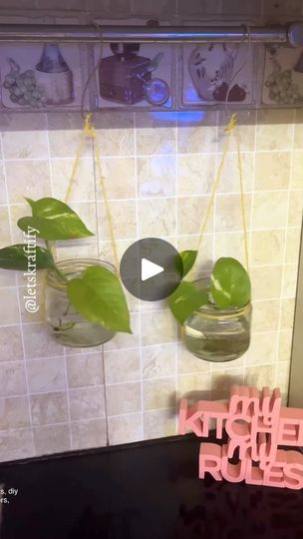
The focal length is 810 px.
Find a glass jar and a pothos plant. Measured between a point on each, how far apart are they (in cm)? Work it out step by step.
Glass jar: pixel (67, 312), depth ≈ 98.3 cm
Pothos plant: pixel (217, 291), depth ≈ 98.2 cm
Offset across the image ≈ 18.3 cm
Depth offset = 98.3 - 98.2 = 0.1 cm
Distance = sqrt(offset across the image^2 + depth offset^2) = sqrt(18.3^2 + 0.1^2) = 18.3 cm
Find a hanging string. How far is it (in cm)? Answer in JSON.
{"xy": [93, 137], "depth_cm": 97.8}
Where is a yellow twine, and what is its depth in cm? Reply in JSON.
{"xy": [217, 182], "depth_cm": 102.9}
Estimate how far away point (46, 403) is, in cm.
108.2
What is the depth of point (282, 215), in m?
1.066
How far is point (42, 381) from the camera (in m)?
1.071
